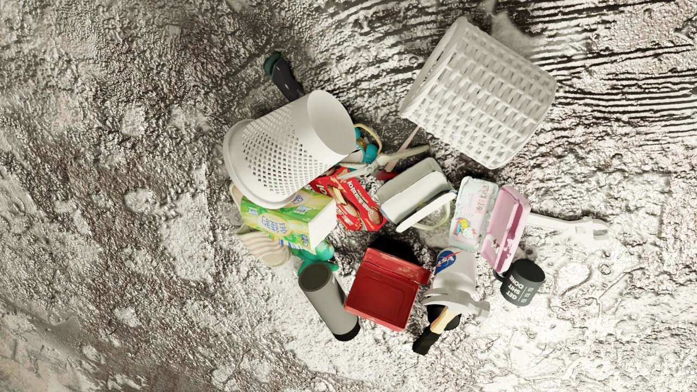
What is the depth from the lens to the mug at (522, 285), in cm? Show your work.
Opposite edges: (500, 292), (544, 272)
Actual size parallel to the image plane ≈ 10.6 cm
Apparent size = √((544 − 500)² + (292 − 272)²) = 48 px
Focal length ≈ 500 px
Depth = focal length × actual size / apparent size = 500 × 10.6 / 48 = 110.4 cm
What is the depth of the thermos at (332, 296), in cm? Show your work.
Opposite edges: (307, 265), (351, 339)
Actual size parallel to the image plane ≈ 21.2 cm
Apparent size = √((351 − 307)² + (339 − 265)²) = 86 px
Depth = focal length × actual size / apparent size = 500 × 21.2 / 86 = 123.3 cm
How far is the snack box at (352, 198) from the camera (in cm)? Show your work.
Opposite edges: (325, 172), (375, 230)
Actual size parallel to the image plane ≈ 16.6 cm
Apparent size = √((375 − 325)² + (230 − 172)²) = 77 px
Depth = focal length × actual size / apparent size = 500 × 16.6 / 77 = 107.8 cm
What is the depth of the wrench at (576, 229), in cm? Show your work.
Opposite edges: (527, 219), (608, 236)
Actual size parallel to the image plane ≈ 17.3 cm
Apparent size = √((608 − 527)² + (236 − 219)²) = 83 px
Depth = focal length × actual size / apparent size = 500 × 17.3 / 83 = 104.2 cm
